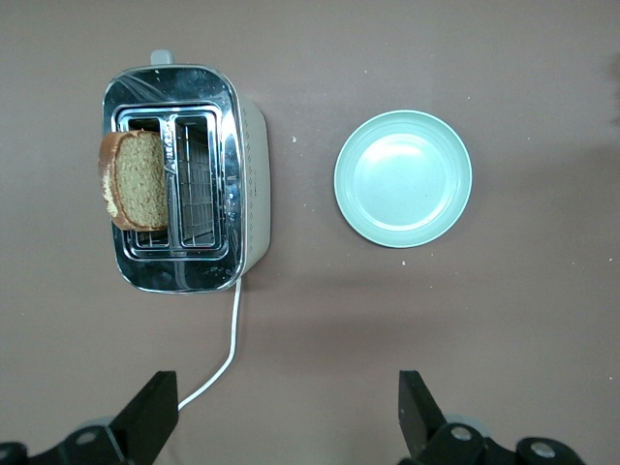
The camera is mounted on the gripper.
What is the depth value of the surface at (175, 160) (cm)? 40.2 cm
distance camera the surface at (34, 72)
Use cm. 57.7 cm
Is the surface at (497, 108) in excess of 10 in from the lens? yes
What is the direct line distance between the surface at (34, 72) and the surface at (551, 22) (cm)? 77.4 cm
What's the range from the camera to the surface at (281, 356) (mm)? 617 mm
